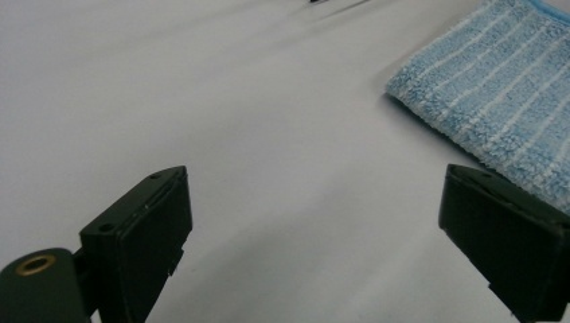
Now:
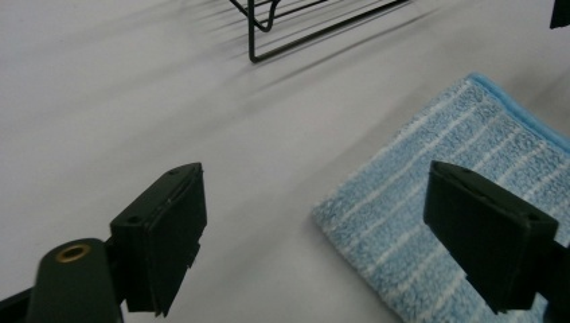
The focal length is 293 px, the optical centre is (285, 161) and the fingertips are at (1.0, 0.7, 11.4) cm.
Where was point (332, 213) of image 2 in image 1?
[407, 77]
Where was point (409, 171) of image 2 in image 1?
[462, 54]
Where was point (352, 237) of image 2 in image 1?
[427, 92]
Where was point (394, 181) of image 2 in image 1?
[452, 58]
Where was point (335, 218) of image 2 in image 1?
[410, 81]
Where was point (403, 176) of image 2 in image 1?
[458, 57]
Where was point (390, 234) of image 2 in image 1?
[456, 90]
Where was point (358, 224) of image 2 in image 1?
[430, 82]
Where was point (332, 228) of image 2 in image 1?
[409, 88]
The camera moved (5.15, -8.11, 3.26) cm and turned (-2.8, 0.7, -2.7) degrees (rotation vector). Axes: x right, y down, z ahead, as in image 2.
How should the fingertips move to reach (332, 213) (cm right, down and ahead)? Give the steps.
Same point in image 1: (407, 77)
Lens distortion: small
With the camera's turn undone = (407, 77) rotated by (2.8, -0.7, 2.7) degrees = (409, 68)
Parallax in y = 68 − 213 = -145 px
Pixels from centre = 68 − 161 = -93 px
Depth = (focal length × move down − pixels from centre × move ahead) ÷ parallax = (293 × (-8.11) − (-93) × 3.26) ÷ (-145) = (-2376.23 − (-303.18)) ÷ (-145) = -2073.05 ÷ (-145) = 14.3 cm
Right of the camera = (x − centre x) × depth ÷ focal length = (332 − 285) × 14.3 ÷ 293 = 2.3 cm
Down from the camera = (y − centre y) × depth ÷ focal length = (213 − 161) × 14.3 ÷ 293 = 2.5 cm
Offset = (right, down, depth) − fingertips = (2.3, 2.5, 14.3) − (1.0, 0.7, 11.4) = (1.3, 1.8, 2.9) cm
Between the fingers? no
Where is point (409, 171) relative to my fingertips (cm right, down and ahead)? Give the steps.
Same point in image 1: (462, 54)
Lens distortion: small
With the camera's turn undone = (462, 54) rotated by (2.8, -0.7, 2.7) degrees = (466, 47)
Parallax in y = 47 − 171 = -124 px
Pixels from centre = 47 − 161 = -114 px
Depth = (focal length × move down − pixels from centre × move ahead) ÷ parallax = (293 × (-8.11) − (-114) × 3.26) ÷ (-124) = (-2376.23 − (-371.64)) ÷ (-124) = -2004.59 ÷ (-124) = 16.2 cm
Right of the camera = (x − centre x) × depth ÷ focal length = (409 − 285) × 16.2 ÷ 293 = 6.9 cm
Down from the camera = (y − centre y) × depth ÷ focal length = (171 − 161) × 16.2 ÷ 293 = 0.6 cm
Offset = (right, down, depth) − fingertips = (6.9, 0.6, 16.2) − (1.0, 0.7, 11.4) = (5.9, -0.1, 4.8) cm
Between the fingers? no
